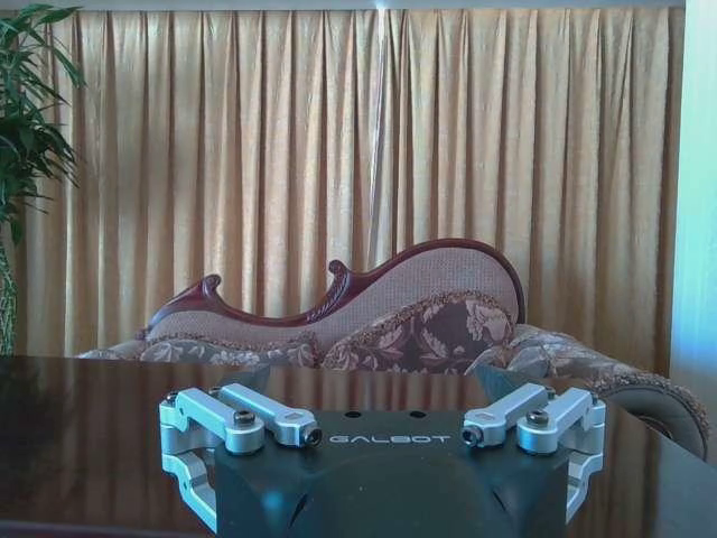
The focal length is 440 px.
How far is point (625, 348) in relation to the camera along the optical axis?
2.402 metres

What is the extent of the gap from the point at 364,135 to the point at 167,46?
1.231 metres

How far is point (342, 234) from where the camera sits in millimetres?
2420

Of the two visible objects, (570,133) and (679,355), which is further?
(570,133)

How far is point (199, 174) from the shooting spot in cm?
250.0

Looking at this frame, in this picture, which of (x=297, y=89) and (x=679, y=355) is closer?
(x=679, y=355)

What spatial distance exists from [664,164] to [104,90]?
3.130m

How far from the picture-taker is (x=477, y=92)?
95.69 inches

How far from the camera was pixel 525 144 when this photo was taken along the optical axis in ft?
7.855

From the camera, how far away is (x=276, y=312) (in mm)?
2479

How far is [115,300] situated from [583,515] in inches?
105.89

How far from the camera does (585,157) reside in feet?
7.832

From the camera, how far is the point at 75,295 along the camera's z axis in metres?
2.525

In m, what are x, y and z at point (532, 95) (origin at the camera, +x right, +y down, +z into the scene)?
(0.978, -0.964, 2.385)

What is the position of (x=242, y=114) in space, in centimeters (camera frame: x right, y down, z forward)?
(-63.0, -89.0, 247.5)

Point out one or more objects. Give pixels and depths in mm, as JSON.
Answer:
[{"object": "tabletop", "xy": [91, 426], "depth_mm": 494}]

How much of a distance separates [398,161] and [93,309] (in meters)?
1.966
